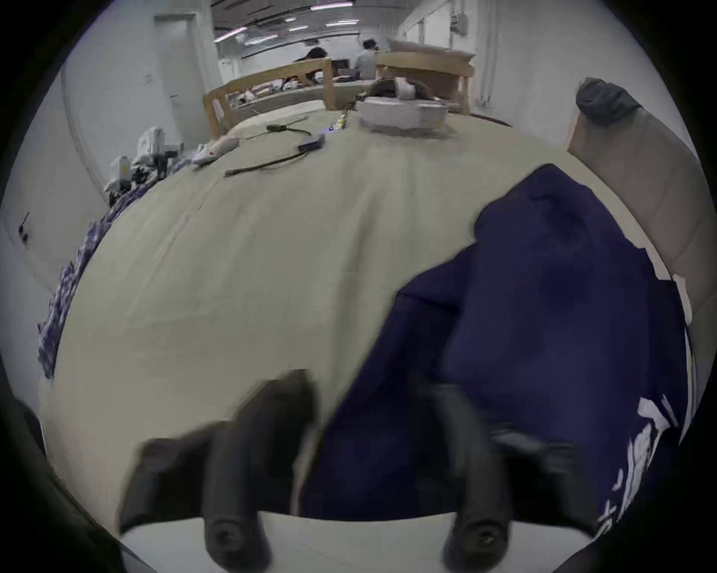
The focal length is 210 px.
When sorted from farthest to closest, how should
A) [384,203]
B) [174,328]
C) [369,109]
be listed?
[369,109], [384,203], [174,328]

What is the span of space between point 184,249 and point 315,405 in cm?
23.4

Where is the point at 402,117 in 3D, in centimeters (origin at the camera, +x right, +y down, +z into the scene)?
(7.7, -29.8, 28.9)

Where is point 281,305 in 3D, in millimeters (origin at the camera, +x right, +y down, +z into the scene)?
(-56, 13, 146)

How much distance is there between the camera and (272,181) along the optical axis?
0.262 m

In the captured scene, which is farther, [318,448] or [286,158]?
[286,158]

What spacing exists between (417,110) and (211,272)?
0.405 meters

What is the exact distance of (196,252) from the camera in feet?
0.623

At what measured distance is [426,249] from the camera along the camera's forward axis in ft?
0.555

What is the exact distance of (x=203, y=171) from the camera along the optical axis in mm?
370

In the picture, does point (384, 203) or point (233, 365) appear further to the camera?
point (384, 203)

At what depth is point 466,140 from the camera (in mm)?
357

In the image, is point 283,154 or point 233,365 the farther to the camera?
point 283,154

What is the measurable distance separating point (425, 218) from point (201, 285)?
8.76 inches

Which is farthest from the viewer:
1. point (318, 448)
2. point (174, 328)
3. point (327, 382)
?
point (174, 328)

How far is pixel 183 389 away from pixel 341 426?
12.4 centimetres

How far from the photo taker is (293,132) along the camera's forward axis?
44.0 cm

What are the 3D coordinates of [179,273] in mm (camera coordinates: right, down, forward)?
(-191, -15, 175)

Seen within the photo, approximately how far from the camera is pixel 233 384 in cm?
11.5

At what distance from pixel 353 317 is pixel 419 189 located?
0.175 meters

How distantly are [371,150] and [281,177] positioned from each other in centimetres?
15.0

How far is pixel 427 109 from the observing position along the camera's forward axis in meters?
0.285

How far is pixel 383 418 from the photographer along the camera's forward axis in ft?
0.295
